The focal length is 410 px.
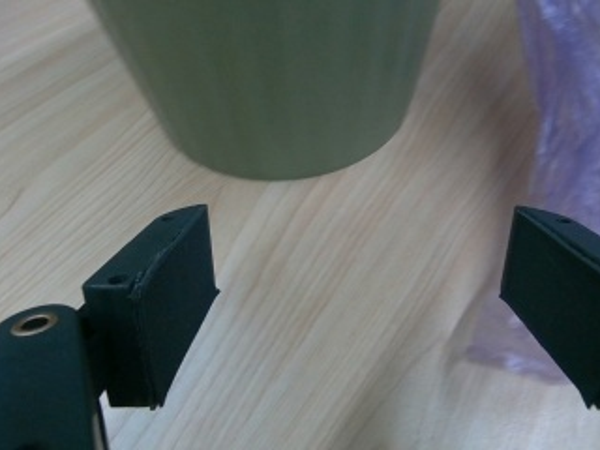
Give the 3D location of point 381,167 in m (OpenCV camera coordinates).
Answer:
(0.046, -0.032, 0.224)

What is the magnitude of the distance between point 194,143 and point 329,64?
8.9 cm

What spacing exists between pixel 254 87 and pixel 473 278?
12.8 cm

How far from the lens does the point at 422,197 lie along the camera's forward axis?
0.210m

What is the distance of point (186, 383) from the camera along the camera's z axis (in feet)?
0.545

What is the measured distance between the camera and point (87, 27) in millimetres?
335

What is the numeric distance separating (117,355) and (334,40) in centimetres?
13.7

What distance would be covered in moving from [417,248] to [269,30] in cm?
11.5

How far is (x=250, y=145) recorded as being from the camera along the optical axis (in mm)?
202

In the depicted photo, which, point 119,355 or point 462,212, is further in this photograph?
point 462,212

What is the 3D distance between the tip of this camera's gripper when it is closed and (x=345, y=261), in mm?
80

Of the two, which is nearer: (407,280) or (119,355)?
(119,355)

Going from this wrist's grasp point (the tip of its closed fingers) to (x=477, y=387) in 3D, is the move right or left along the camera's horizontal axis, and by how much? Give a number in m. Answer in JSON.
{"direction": "right", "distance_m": 0.053}

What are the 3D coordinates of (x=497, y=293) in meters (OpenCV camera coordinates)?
(0.088, 0.031, 0.176)

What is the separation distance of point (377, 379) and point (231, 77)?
136mm

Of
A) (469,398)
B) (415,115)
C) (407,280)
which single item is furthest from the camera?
(415,115)

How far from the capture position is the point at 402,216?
0.669 feet

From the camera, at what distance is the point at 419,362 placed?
162mm

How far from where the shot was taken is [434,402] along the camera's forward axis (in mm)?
153

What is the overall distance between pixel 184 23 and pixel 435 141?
148 mm

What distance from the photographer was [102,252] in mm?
206

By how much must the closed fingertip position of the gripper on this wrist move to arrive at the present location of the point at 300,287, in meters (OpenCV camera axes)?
(-0.016, 0.021, 0.073)

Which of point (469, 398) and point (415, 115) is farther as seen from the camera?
point (415, 115)

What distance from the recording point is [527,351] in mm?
160

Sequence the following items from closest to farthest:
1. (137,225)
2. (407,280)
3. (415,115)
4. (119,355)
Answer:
(119,355), (407,280), (137,225), (415,115)

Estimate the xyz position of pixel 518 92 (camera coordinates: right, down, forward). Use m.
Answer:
(0.141, -0.085, 0.253)

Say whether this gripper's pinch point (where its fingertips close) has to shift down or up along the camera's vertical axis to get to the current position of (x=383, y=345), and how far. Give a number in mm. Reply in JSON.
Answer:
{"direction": "down", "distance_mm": 43}
